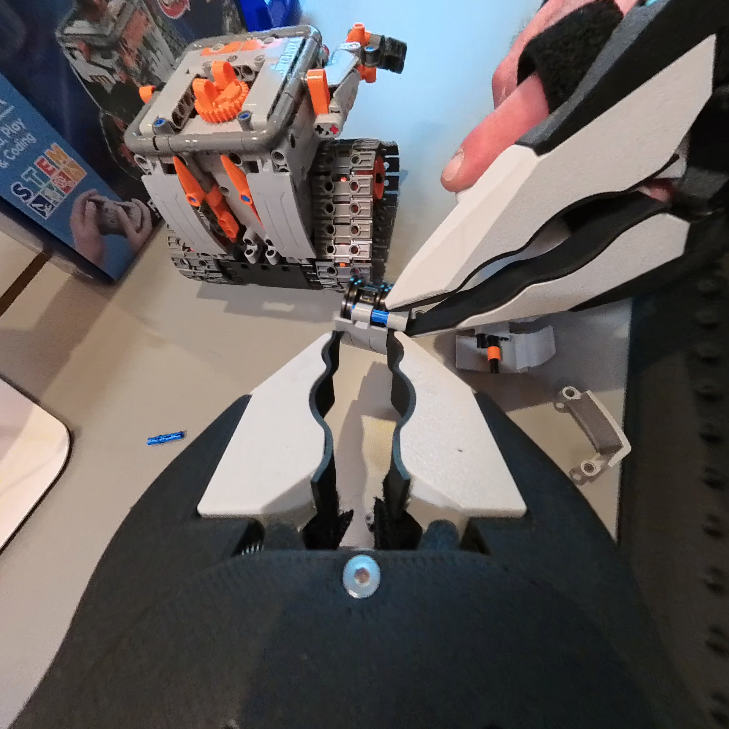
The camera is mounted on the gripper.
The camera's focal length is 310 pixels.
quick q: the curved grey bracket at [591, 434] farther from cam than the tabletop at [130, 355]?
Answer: no
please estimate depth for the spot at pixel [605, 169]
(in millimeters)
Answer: 88
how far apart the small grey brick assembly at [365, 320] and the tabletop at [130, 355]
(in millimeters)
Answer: 221
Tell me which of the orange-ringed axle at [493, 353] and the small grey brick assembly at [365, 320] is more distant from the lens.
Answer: orange-ringed axle
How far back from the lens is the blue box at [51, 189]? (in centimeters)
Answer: 21.7
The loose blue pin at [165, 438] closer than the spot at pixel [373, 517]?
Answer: no
